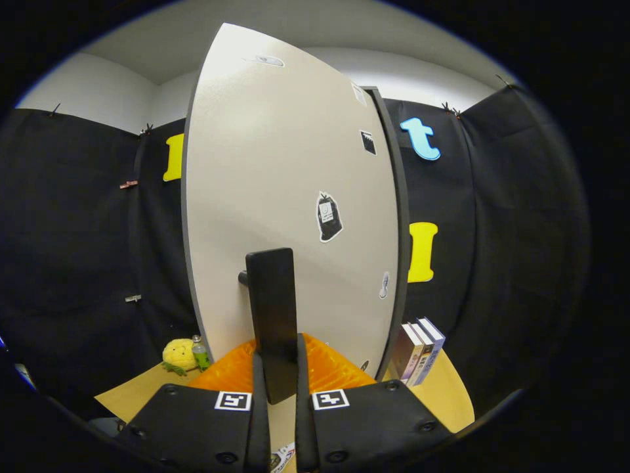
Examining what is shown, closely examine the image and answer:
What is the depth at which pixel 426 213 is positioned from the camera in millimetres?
856

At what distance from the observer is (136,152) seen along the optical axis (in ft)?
2.94

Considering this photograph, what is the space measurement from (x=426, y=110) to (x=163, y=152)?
1.45 metres

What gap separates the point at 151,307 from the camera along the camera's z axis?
2.689 feet

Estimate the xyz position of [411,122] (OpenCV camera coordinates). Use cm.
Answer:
(49.3, -62.9, 83.4)

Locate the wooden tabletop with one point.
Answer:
(140,394)

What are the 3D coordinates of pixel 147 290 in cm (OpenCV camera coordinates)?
(-84.4, 31.7, 82.6)

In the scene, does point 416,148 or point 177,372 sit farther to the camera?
point 416,148

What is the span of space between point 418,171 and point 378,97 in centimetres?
59.8

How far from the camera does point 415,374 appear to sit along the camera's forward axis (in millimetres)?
493

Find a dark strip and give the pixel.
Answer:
(402, 230)

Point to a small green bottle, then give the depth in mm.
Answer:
(200,352), 543 mm

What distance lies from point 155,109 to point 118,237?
108.5 centimetres

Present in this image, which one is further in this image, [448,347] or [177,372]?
[448,347]

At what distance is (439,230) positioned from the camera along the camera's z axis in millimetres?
855

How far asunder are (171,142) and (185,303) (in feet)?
3.30

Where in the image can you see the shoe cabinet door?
(284, 164)

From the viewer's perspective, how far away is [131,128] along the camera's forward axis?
84.3 centimetres

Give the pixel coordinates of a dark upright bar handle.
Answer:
(271, 295)

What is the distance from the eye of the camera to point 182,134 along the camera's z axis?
90.2 centimetres

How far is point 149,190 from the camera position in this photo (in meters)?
0.89
